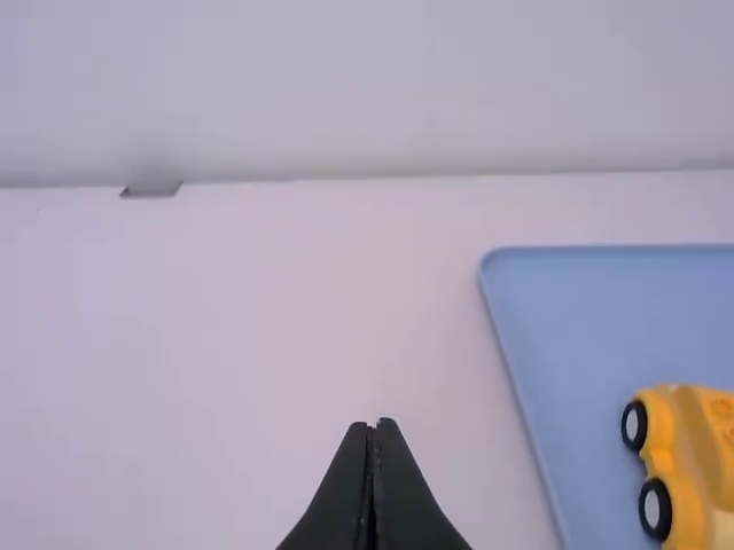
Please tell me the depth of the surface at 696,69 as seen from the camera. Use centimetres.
~49.2 centimeters

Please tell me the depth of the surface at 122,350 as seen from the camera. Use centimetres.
~33.3 centimeters

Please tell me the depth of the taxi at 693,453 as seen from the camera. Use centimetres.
~22.2 centimeters

